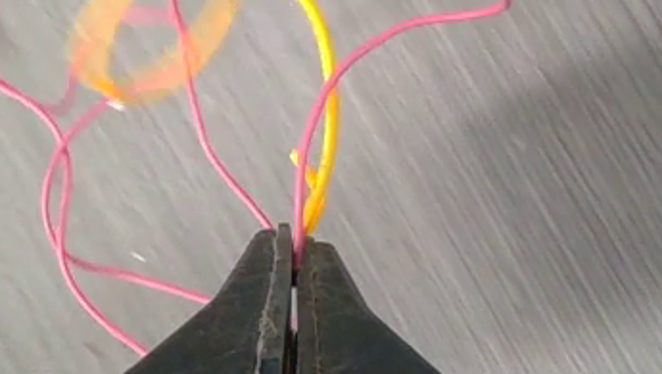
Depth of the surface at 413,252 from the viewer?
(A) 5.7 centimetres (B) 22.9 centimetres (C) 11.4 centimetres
(B) 22.9 centimetres
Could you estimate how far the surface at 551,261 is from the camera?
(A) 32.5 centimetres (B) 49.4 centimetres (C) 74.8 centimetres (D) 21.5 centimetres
(D) 21.5 centimetres
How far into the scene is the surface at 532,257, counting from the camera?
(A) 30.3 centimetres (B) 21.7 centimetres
(B) 21.7 centimetres
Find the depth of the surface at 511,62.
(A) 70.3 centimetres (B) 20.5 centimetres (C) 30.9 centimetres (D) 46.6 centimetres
(B) 20.5 centimetres
